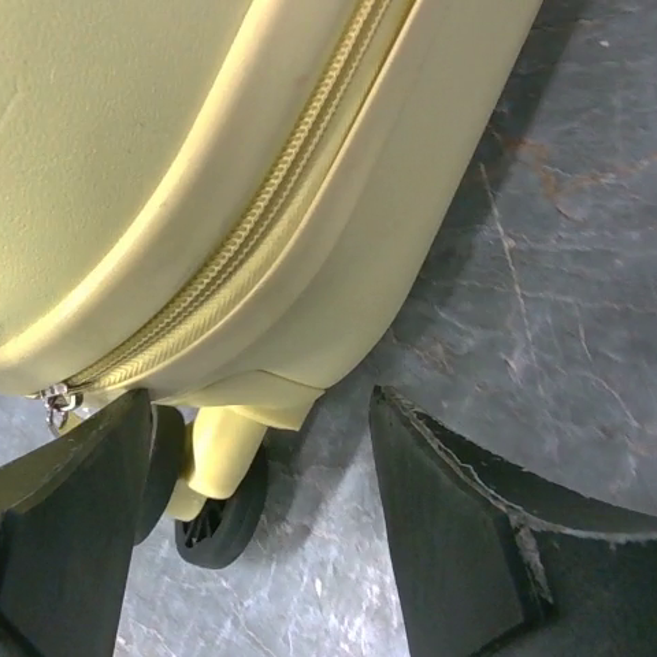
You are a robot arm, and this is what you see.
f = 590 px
1. Fingertips to the twin black caster near (212, 537): how far? In mm, please. Tell me briefly.
Something like 103 millimetres.
